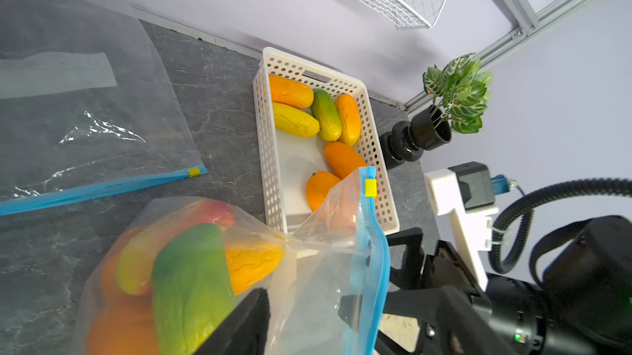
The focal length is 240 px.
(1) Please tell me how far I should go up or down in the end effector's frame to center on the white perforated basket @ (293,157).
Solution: down by 11.8 cm
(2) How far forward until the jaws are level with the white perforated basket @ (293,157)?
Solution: 37.5 cm
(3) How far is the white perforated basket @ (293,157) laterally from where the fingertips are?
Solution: left by 10.9 cm
